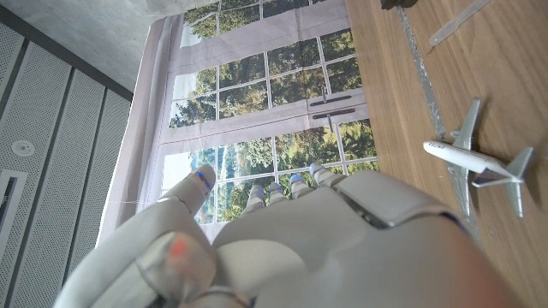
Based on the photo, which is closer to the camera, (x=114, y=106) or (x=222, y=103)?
(x=222, y=103)

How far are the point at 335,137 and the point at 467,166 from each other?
1.226ft

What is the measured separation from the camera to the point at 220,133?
0.666 meters

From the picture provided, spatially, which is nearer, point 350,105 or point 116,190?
point 350,105

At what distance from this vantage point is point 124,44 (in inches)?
44.42

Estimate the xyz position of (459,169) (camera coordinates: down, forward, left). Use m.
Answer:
(0.013, 0.225, -0.223)

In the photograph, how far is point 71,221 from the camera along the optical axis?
1067 millimetres

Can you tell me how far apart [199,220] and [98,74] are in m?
1.370

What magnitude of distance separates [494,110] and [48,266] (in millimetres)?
1634

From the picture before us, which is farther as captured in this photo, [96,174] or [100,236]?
[96,174]

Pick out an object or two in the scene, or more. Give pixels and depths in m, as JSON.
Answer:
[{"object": "airplane", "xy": [477, 160], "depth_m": 0.191}, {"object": "thin pale stick", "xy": [461, 22], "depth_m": 0.218}]

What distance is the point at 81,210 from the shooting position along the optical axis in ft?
3.666

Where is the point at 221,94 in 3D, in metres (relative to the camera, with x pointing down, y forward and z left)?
(-0.219, 0.719, 0.181)

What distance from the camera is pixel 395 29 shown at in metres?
0.365

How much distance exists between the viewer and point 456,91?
23.4cm

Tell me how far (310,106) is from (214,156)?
0.350 m

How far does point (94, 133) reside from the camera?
4.039ft

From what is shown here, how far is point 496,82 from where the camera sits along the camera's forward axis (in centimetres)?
18.7
